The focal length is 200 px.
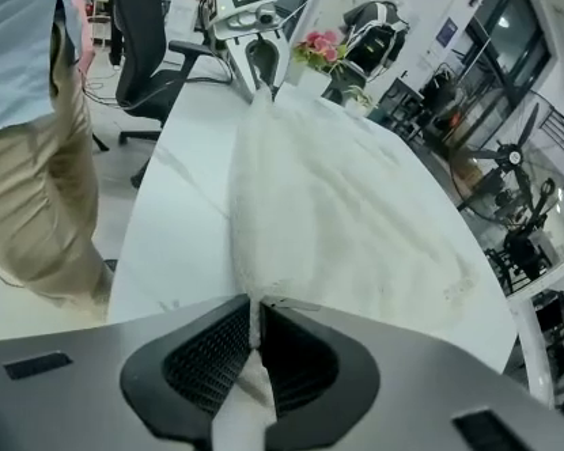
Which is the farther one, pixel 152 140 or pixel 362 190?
pixel 152 140

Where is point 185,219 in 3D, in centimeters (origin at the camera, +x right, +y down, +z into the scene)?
(-6.7, -0.3, 13.4)

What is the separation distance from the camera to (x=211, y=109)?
0.748ft

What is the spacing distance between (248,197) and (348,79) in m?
1.74

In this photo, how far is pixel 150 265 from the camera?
10.6cm

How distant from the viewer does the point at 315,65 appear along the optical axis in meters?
0.36

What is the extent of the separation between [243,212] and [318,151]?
0.506 ft

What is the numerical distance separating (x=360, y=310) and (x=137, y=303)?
5.86 inches

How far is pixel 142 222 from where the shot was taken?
0.12 meters

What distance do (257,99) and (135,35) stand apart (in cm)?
70.8

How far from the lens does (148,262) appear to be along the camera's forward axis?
0.348 ft

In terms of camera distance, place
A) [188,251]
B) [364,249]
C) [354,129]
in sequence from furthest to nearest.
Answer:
[354,129] → [364,249] → [188,251]

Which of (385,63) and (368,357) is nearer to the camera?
(368,357)

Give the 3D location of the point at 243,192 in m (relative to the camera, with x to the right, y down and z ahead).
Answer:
(-0.032, -0.028, 0.170)

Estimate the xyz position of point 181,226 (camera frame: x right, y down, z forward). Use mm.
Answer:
(-68, 2, 129)

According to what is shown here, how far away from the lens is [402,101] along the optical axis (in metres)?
2.89

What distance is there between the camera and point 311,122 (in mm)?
313

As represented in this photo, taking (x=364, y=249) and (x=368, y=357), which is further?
(x=364, y=249)

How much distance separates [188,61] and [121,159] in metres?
0.76

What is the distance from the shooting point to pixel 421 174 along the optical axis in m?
0.51

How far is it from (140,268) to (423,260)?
270mm

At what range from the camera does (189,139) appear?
7.07 inches

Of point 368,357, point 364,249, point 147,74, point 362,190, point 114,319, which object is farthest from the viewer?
point 147,74
